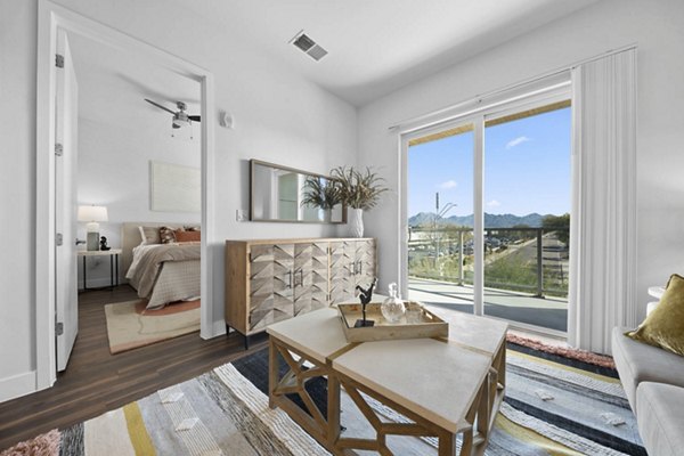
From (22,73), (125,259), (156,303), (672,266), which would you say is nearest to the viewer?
(22,73)

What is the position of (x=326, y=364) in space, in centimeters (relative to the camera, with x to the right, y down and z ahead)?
(-6, 53, 100)

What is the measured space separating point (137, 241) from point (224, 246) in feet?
10.9

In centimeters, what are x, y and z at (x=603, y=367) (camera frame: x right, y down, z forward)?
(175, 94, 173)

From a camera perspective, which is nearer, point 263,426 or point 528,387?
point 263,426

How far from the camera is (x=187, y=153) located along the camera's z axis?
5102 mm

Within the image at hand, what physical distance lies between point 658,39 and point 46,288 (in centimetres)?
428

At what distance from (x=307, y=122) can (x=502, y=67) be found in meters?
2.02

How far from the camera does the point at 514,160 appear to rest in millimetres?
2547

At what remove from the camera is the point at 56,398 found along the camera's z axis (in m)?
1.43

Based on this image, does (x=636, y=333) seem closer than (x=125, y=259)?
Yes

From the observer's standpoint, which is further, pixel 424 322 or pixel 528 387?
pixel 528 387

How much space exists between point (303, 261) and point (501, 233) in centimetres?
199

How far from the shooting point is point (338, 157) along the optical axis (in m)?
3.38

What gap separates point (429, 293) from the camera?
10.5 ft

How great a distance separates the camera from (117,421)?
1.25 meters

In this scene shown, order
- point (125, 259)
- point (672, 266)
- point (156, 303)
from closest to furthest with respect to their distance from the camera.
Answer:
1. point (672, 266)
2. point (156, 303)
3. point (125, 259)

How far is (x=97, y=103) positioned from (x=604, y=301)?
6012 millimetres

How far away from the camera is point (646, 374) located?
1.06 meters

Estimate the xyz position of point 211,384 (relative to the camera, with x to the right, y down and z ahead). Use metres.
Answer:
(-0.79, 0.95, 1.56)

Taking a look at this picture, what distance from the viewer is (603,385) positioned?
5.03 ft

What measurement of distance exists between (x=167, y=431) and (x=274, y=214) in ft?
6.04

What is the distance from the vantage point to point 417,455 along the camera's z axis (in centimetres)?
107
